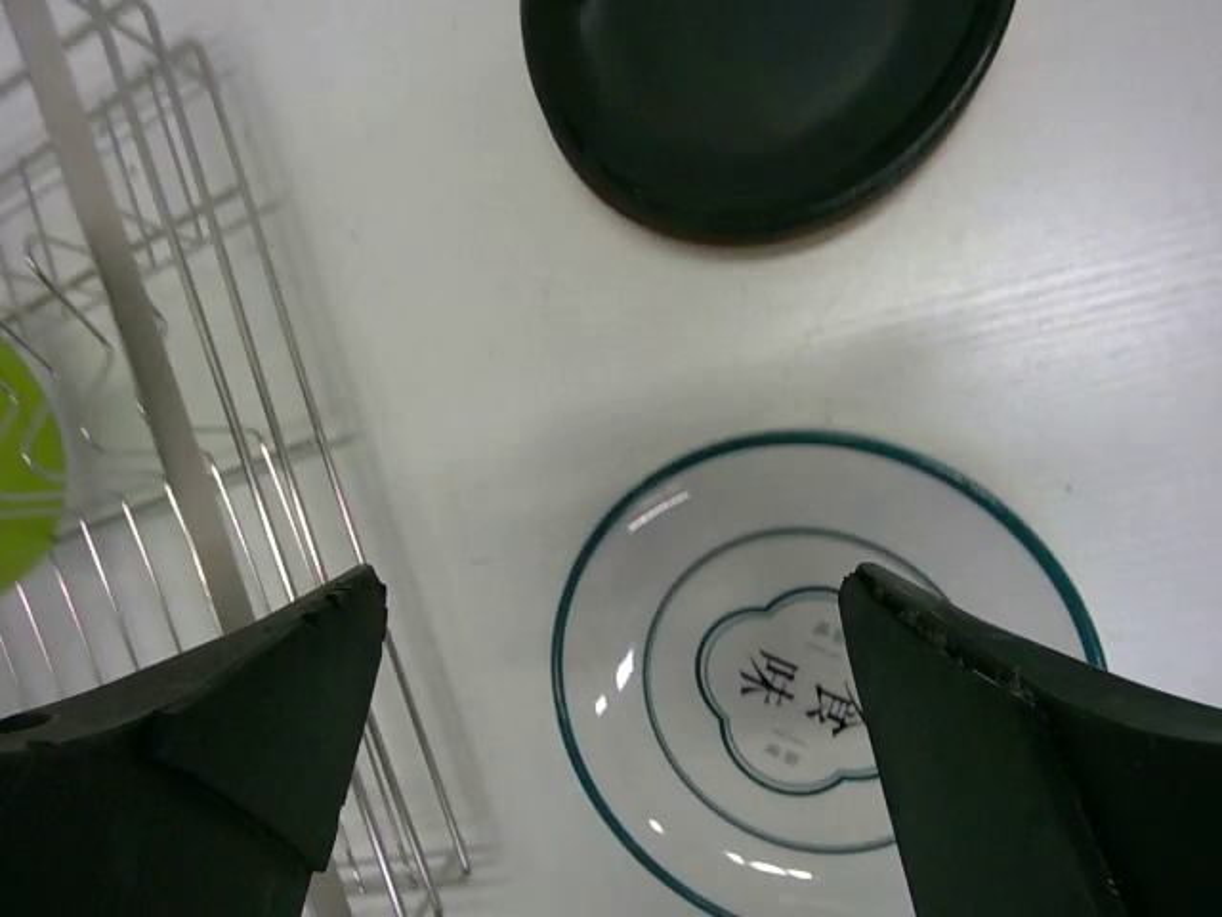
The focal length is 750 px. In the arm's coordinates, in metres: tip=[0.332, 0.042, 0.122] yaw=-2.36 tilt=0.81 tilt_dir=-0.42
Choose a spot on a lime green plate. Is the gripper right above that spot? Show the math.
Lime green plate: at (31, 444)
Where the gripper would land: (724, 503)
Error right in the image ≈ -0.295 m
Error up in the image ≈ 0.017 m
Image right, in the arm's axes = (cos(yaw), sin(yaw)) = (cos(-2.36), sin(-2.36)) = (-0.710, -0.704)
Image up, in the arm's axes = (-sin(yaw), cos(yaw)) = (0.704, -0.710)
Move = error right * image right + error up * image up = -0.295 * (-0.710, -0.704) + 0.017 * (0.704, -0.710) = (0.221, 0.196) m
Target = tip + move = (0.332, 0.042) + (0.221, 0.196) = (0.553, 0.238) m
Distance to move = sqrt(0.221^2 + 0.196^2) = 0.295 m
Lined up (within 0.02 m)? 0.295 >= 0.02, so no
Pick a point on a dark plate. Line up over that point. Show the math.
Dark plate: at (718, 119)
Where the gripper would land: (724, 503)
Error right in the image ≈ -0.002 m
Error up in the image ≈ 0.124 m
Image right, in the arm's axes = (cos(yaw), sin(yaw)) = (cos(-2.36), sin(-2.36)) = (-0.710, -0.704)
Image up, in the arm's axes = (-sin(yaw), cos(yaw)) = (0.704, -0.710)
Move = error right * image right + error up * image up = -0.002 * (-0.710, -0.704) + 0.124 * (0.704, -0.710) = (0.089, -0.087) m
Target = tip + move = (0.332, 0.042) + (0.089, -0.087) = (0.421, -0.045) m
Distance to move = sqrt(0.089^2 + (-0.087)^2) = 0.124 m
Lined up already (within 0.02 m)? 0.124 >= 0.02, so no
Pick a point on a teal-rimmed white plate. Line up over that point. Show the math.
Teal-rimmed white plate: at (715, 734)
Where the gripper would land: (724, 503)
Error right in the image ≈ -0.003 m
Error up in the image ≈ -0.086 m
Image right, in the arm's axes = (cos(yaw), sin(yaw)) = (cos(-2.36), sin(-2.36)) = (-0.710, -0.704)
Image up, in the arm's axes = (-sin(yaw), cos(yaw)) = (0.704, -0.710)
Move = error right * image right + error up * image up = -0.003 * (-0.710, -0.704) + (-0.086) * (0.704, -0.710) = (-0.058, 0.063) m
Target = tip + move = (0.332, 0.042) + (-0.058, 0.063) = (0.274, 0.105) m
Distance to move = sqrt((-0.058)^2 + 0.063^2) = 0.086 m
Lined up already (within 0.02 m)? 0.086 >= 0.02, so no
